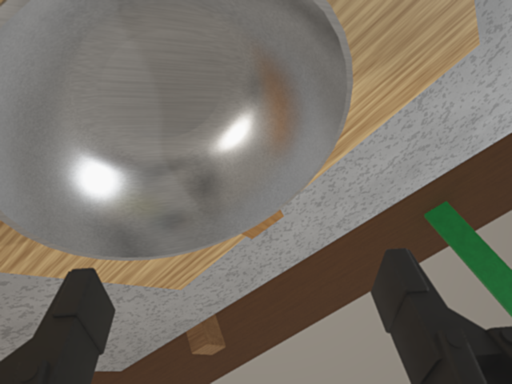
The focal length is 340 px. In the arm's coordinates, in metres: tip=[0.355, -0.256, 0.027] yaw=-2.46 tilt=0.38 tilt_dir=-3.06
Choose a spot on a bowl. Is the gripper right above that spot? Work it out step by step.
Bowl: at (163, 118)
Where the gripper would land: (170, 101)
Offset right in the picture ≈ -0.006 m
Offset up in the picture ≈ -0.011 m
Picture right, in the arm's axes = (cos(yaw), sin(yaw)) = (cos(-2.46), sin(-2.46)) = (-0.777, -0.630)
Picture up, in the arm's axes = (-sin(yaw), cos(yaw)) = (0.630, -0.777)
Move = offset right × picture right + offset up × picture up = -0.006 × (-0.777, -0.630) + (-0.011) × (0.630, -0.777) = (-0.002, 0.012) m
Goal = tip + move = (0.355, -0.256) + (-0.002, 0.012) = (0.353, -0.244) m
Length of the move = √((-0.002)² + 0.012²) = 0.012 m
Lined up (within 0.02 m)? 0.012 < 0.02, so yes
